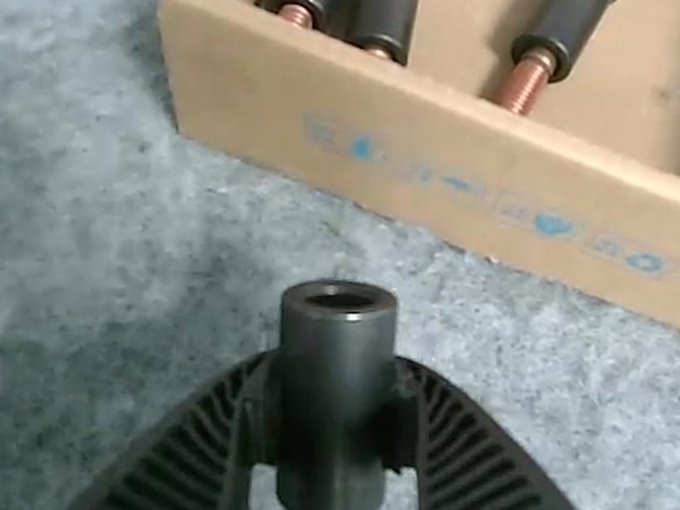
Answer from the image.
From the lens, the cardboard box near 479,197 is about 0.154 m away.
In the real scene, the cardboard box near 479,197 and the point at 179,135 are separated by 0.077 m, point to point.
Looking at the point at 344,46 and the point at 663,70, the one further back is the point at 663,70.
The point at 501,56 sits 0.203 m from the camera.
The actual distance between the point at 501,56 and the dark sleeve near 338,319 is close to 0.123 m.
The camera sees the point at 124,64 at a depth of 0.186 m.
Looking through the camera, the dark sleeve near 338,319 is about 0.111 m away.
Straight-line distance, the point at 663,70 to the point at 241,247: 0.136 m.
